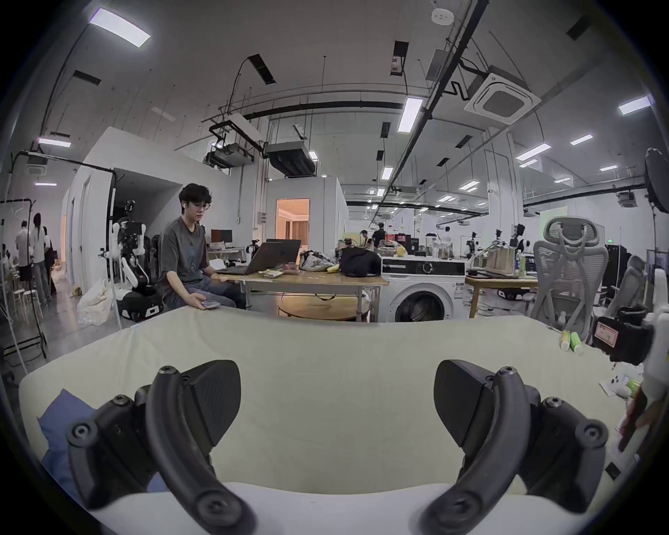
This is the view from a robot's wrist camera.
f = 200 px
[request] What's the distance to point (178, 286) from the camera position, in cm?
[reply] about 93.5 centimeters
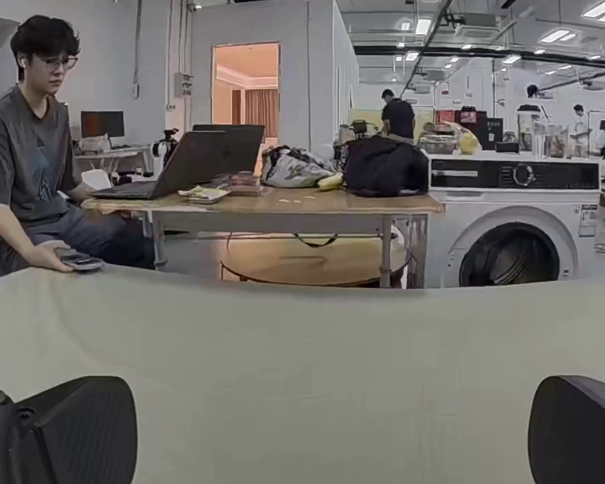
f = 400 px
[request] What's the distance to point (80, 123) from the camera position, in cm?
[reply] about 457.8 centimeters
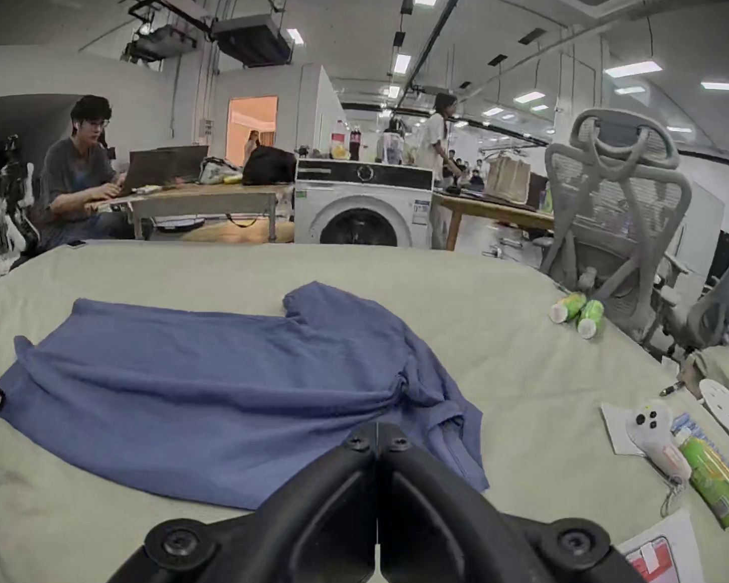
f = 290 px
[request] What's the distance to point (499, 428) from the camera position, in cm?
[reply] about 26.2 centimeters
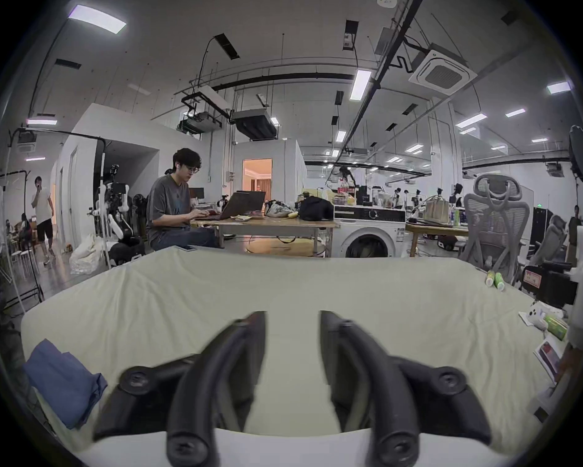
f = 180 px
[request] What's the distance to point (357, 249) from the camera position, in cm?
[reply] about 130.4 centimeters
